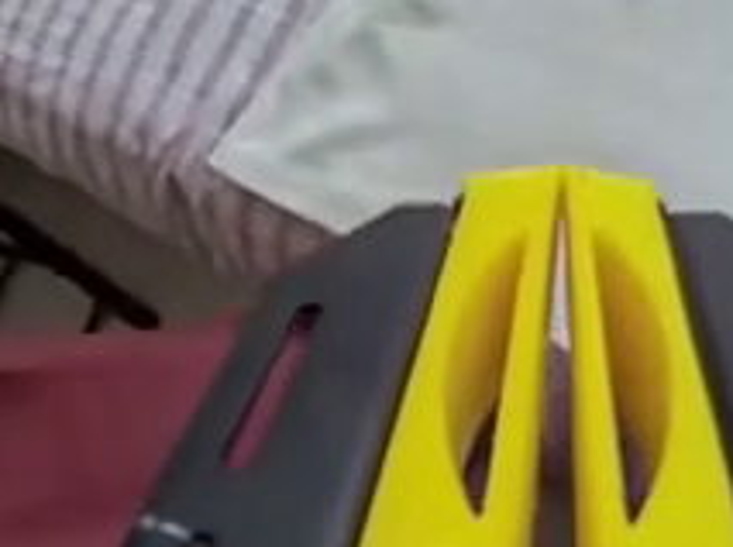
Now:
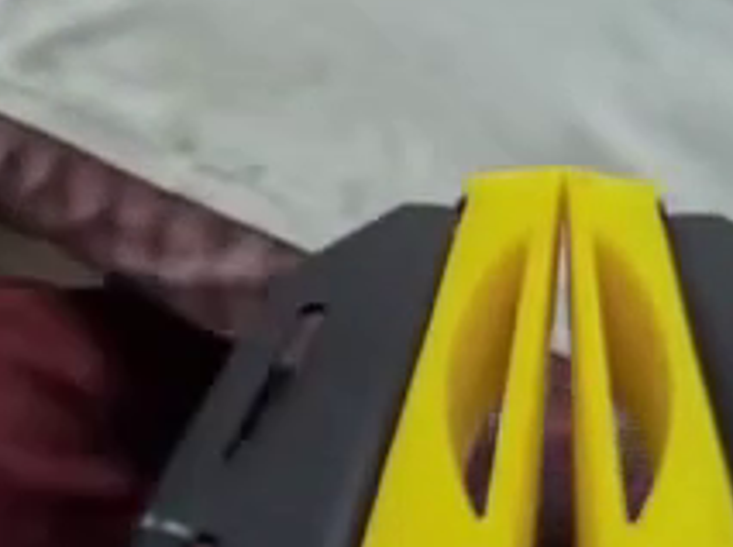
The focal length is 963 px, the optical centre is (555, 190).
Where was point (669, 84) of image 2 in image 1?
out of view
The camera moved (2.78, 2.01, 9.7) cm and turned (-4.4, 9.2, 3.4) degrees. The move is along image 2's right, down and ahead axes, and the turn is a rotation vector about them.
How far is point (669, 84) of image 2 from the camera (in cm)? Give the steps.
In image 1: out of view, so can't triangulate
Estimated depth: about 48.7 cm
